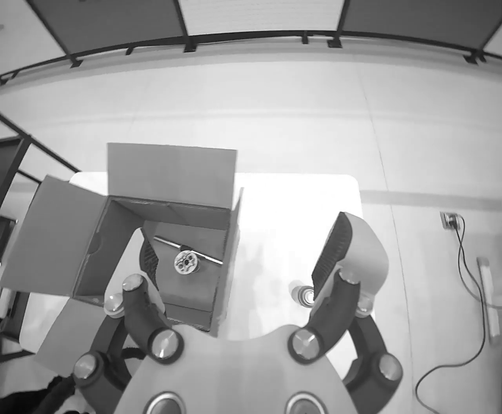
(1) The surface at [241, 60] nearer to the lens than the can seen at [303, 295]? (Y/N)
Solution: N.
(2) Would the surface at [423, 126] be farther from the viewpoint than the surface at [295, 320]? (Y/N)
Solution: Y.
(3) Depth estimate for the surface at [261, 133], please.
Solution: Approximately 148.5 centimeters.
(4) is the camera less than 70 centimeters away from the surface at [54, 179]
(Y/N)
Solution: Y.
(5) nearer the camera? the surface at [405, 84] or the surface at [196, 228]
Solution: The surface at [196, 228].
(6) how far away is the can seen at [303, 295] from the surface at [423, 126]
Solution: Approximately 183.8 centimeters.
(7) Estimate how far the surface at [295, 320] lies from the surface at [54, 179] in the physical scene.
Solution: Approximately 61.6 centimeters.
